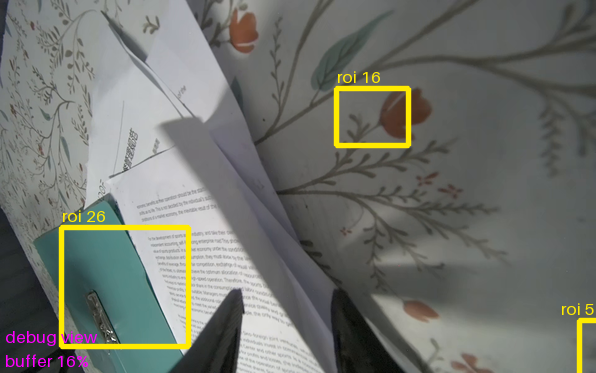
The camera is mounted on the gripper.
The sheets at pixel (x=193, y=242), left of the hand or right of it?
left

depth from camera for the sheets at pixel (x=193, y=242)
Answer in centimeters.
approximately 14.9 centimetres

